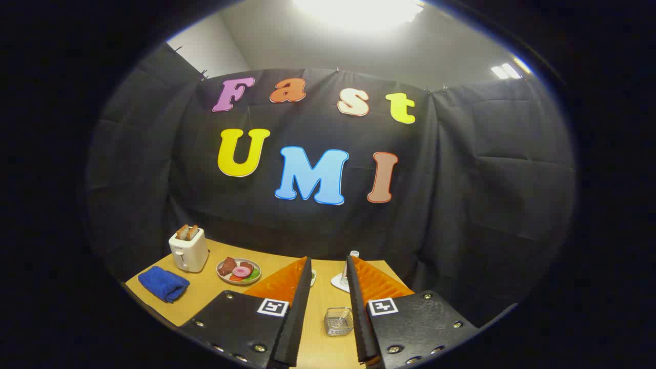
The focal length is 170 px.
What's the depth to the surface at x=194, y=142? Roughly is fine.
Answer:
Estimated at 72 cm.
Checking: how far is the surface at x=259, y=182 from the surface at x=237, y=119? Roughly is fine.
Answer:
It comes to 44 cm.
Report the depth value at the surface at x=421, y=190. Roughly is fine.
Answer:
Somewhere near 85 cm.
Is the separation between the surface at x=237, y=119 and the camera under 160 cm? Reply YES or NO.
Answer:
YES
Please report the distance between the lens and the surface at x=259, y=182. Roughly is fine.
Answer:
78 cm.
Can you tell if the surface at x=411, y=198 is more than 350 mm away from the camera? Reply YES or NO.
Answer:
YES
